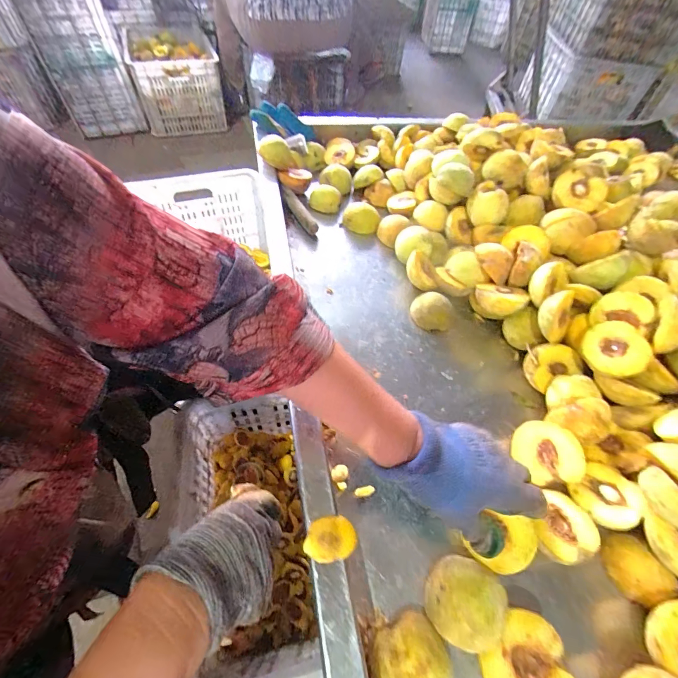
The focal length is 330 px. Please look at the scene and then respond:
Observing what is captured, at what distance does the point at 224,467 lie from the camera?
1.910 ft

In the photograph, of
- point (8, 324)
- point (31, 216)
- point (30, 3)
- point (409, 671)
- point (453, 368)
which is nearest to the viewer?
point (31, 216)

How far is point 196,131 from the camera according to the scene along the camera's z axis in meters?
1.498

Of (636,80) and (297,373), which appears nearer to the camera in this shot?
(297,373)

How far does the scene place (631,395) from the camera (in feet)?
1.133

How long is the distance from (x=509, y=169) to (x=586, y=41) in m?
1.400

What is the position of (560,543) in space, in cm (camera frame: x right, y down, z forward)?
(18.7, 17.3, 27.8)

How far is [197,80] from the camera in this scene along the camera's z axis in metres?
1.365

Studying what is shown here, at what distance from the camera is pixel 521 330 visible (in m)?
0.421

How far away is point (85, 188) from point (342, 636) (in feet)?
1.022

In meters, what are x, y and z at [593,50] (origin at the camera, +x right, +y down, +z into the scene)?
(1.011, -1.144, 1.307)

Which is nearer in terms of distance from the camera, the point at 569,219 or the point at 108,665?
the point at 108,665

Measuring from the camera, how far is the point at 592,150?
75.4cm

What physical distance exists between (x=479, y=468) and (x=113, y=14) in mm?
2476

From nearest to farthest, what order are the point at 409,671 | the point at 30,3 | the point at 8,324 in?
the point at 8,324 → the point at 409,671 → the point at 30,3

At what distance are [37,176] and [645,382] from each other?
53.9cm

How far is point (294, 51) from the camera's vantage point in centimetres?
140.3

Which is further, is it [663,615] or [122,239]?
[663,615]

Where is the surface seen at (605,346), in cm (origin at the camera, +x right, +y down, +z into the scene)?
(29.4, 0.8, 36.3)

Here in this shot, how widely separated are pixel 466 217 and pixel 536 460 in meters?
0.353

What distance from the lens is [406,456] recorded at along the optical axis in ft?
0.826

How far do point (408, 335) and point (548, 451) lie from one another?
20.0 centimetres

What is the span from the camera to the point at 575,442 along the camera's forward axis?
1.079 ft
